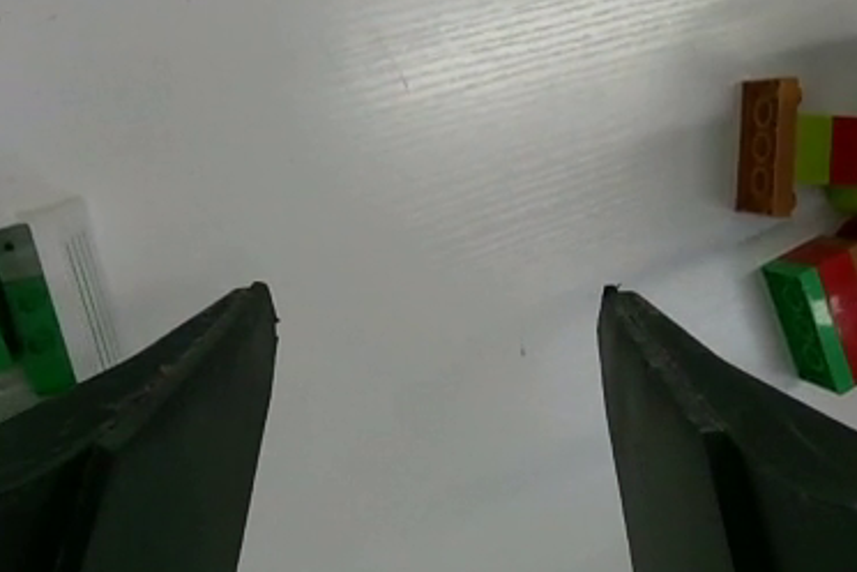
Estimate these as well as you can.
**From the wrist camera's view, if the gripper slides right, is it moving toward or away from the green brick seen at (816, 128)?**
Toward

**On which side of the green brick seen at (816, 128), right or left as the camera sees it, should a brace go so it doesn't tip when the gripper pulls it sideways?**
Left

